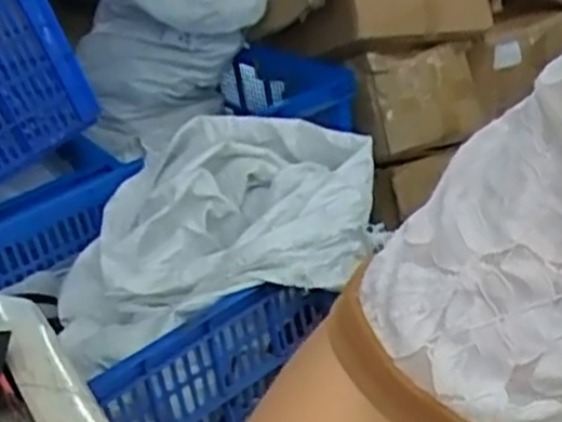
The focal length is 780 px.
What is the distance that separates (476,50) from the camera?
1.77 meters

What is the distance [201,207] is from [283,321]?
0.17 meters

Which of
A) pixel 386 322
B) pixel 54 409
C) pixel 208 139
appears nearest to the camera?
pixel 386 322

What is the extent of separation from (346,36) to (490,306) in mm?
1409

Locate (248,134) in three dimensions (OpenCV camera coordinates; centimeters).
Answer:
(-4.3, -9.9, 102.1)

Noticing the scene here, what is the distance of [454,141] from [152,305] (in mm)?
1064

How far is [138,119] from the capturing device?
5.725ft

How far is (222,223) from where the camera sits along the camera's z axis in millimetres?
956

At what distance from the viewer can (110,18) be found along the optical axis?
1.72m

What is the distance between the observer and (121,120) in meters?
1.74

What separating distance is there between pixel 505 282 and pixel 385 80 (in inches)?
55.96

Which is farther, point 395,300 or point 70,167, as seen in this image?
point 70,167

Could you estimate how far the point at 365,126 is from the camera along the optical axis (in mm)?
1632

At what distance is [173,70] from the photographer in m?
1.72

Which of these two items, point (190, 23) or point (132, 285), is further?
point (190, 23)

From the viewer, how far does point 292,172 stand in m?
0.94

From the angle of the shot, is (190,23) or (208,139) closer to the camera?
(208,139)

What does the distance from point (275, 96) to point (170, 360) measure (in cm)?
126.9

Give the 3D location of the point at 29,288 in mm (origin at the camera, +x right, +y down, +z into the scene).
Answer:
(-323, 99, 1006)

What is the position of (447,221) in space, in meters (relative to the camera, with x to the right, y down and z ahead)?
(0.058, 0.004, 0.271)

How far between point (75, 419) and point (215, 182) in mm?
499

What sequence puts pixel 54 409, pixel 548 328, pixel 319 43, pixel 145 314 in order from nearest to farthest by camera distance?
pixel 548 328
pixel 54 409
pixel 145 314
pixel 319 43

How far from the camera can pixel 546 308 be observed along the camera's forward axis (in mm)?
249
